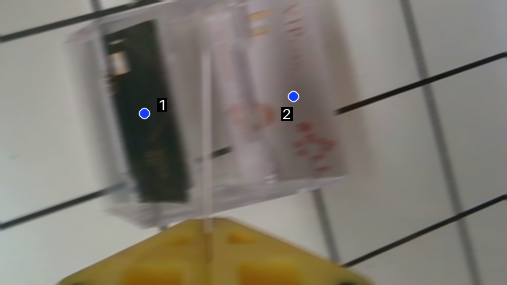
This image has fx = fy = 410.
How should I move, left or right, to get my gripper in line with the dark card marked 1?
left

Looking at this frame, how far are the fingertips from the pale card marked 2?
11.9 cm

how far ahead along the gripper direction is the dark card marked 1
11.0 cm

